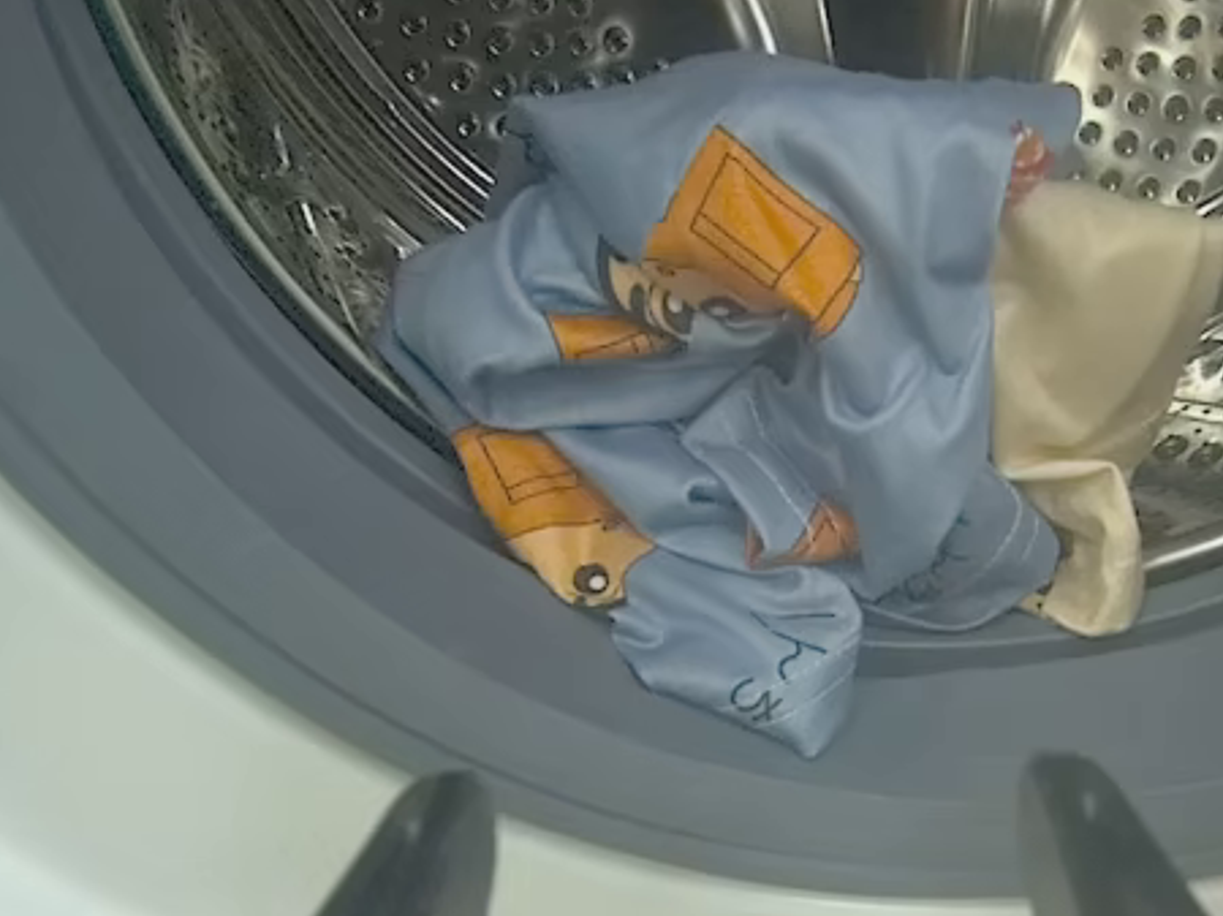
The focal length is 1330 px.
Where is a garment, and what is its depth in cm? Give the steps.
Pixel: (691, 338)
Endpoints: (706, 705), (738, 56)
Size in pixels = sqrt((738 - 706)^2 + (705 - 56)^2) = 650 px
Physical size: about 11.4 cm
Distance from the camera = focal length * physical size / size in pixels = 1330 * 11.4 / 650 = 23.3 cm
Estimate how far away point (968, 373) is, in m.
0.230
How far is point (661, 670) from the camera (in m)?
0.245
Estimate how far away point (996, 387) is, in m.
0.256
